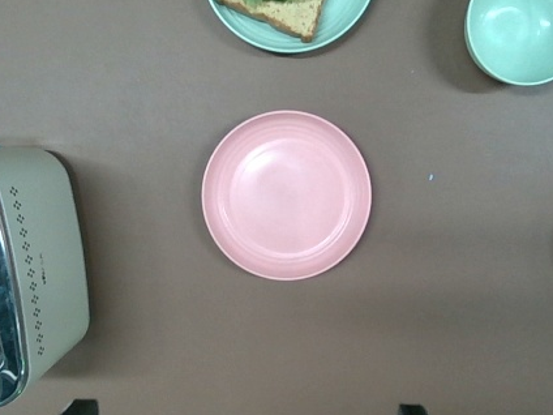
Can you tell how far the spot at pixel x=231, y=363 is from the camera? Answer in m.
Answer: Roughly 0.636 metres from the viewpoint.
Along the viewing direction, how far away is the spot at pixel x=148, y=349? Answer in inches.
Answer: Depth: 25.1 inches.
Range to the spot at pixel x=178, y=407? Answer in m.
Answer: It's roughly 0.643 metres from the lens.
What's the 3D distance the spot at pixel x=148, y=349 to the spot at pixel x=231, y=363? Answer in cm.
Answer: Roughly 10.8 centimetres.
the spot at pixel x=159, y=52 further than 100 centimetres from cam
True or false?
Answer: false
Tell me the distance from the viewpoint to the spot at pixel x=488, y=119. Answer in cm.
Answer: Maybe 59.9 centimetres.
